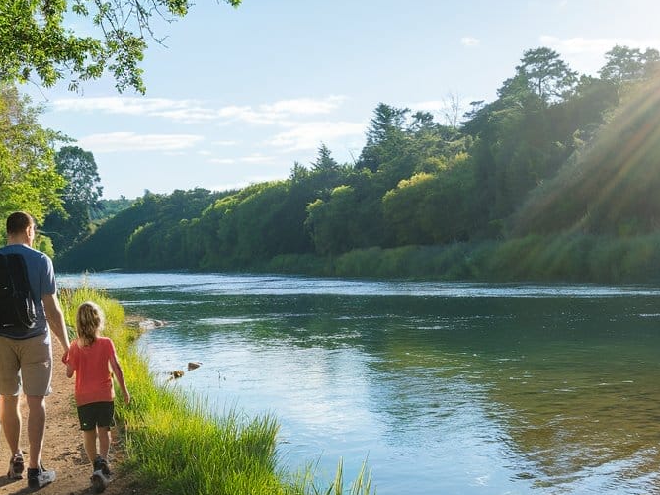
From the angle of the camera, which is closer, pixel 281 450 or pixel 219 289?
pixel 281 450

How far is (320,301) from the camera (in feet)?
123

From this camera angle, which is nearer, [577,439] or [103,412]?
[103,412]

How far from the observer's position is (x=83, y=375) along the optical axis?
6.63m

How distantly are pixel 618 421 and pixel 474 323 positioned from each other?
45.2ft

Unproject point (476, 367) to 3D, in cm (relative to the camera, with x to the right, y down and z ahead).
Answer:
(282, 229, 1534)

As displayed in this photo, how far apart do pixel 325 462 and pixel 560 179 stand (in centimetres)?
4906

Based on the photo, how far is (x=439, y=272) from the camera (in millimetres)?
56806

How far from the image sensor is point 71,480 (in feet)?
22.7

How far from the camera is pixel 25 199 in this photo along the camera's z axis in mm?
37696

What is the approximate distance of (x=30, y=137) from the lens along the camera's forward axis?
34.9m

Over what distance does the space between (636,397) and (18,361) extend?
864cm

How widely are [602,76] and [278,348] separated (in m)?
68.0

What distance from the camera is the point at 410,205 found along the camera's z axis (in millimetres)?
77737

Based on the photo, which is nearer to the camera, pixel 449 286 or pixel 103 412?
pixel 103 412

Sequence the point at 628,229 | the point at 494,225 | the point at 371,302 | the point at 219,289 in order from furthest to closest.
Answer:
the point at 494,225, the point at 219,289, the point at 628,229, the point at 371,302

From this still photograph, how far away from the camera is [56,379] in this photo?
13.8m

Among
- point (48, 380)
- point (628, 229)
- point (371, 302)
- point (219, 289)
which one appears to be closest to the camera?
point (48, 380)

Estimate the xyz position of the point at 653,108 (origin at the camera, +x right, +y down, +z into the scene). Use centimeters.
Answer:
(1983, -851, 4905)

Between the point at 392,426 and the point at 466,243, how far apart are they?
49.4 metres

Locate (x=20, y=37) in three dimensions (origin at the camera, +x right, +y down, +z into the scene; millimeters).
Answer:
(-4718, -3206, 12900)

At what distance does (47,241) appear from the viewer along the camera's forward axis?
2362 inches

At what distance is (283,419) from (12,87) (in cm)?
2714
